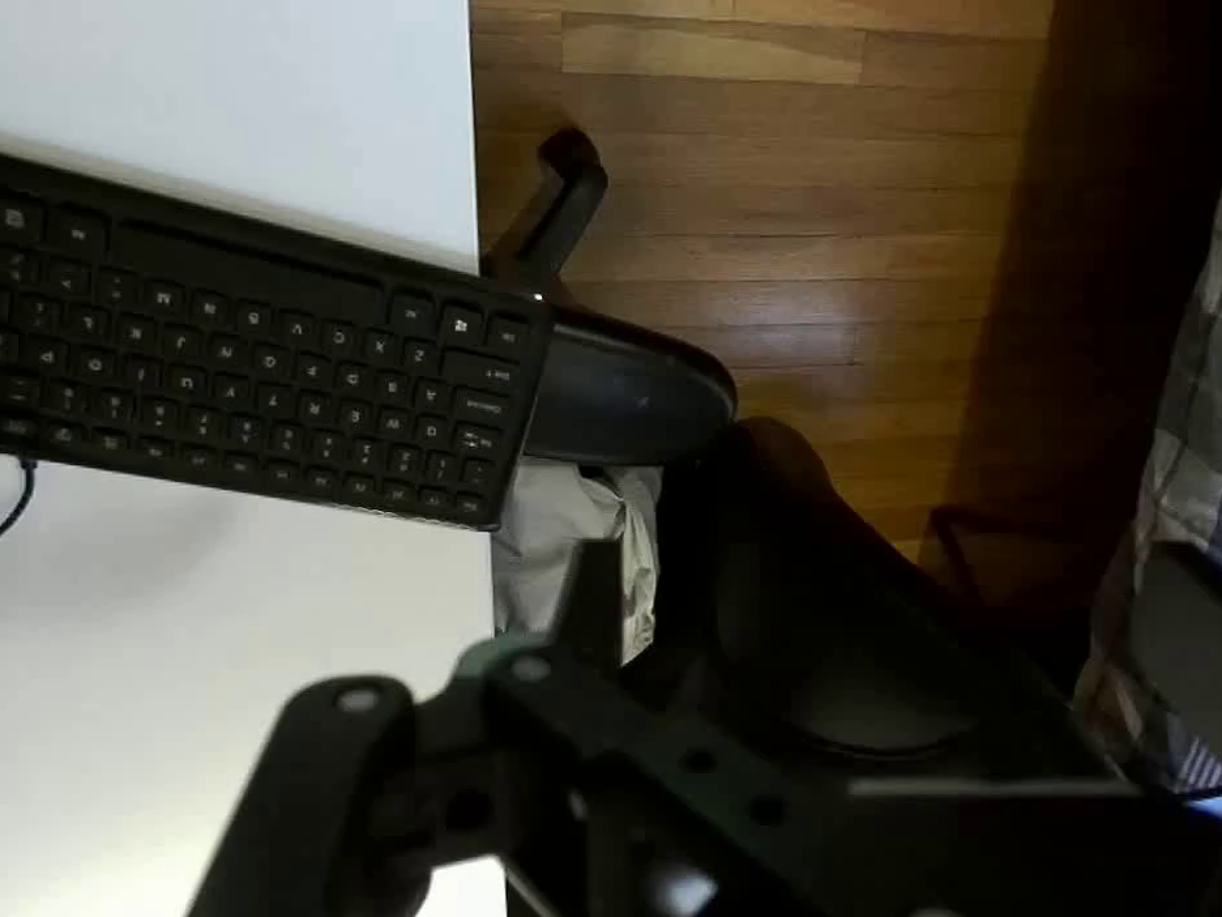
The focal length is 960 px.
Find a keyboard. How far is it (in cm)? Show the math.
Location: (109, 328)
Edge pixels: (139, 474), (205, 208)
Span in the image = sqrt((205 - 139)^2 + (474 - 208)^2) = 274 px
Actual span: about 13.4 cm
Depth = focal length * actual span / span in the image = 960 * 13.4 / 274 = 46.9 cm
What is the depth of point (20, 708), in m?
0.535
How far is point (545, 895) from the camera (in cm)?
11.0
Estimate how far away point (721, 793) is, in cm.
8.7
